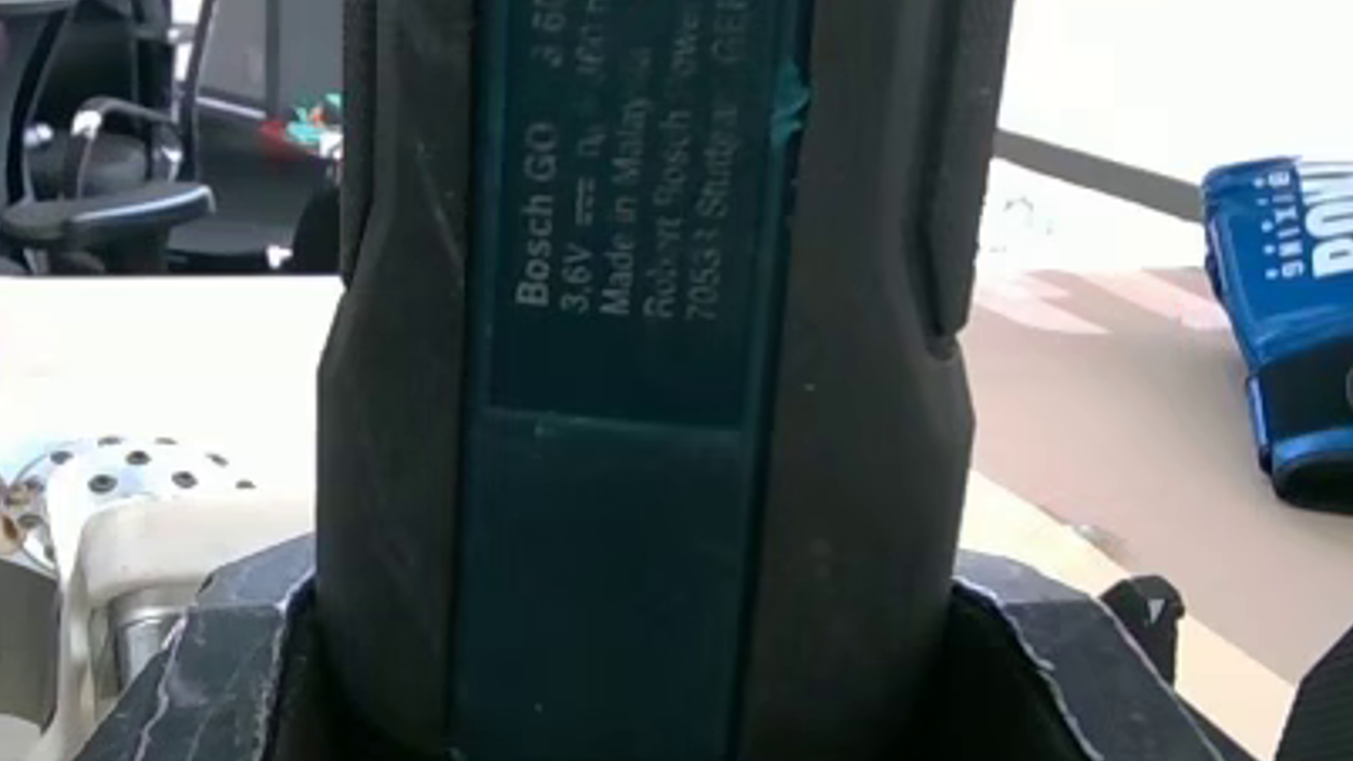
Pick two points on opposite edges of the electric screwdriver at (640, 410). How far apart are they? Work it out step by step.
True size ≈ 3.4 cm
Endpoints: (320, 397), (969, 424)
Size in pixels = √((969 - 320)² + (424 - 397)²) = 650 px
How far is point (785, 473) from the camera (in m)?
0.064
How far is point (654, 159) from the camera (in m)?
0.061
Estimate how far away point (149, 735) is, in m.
0.066
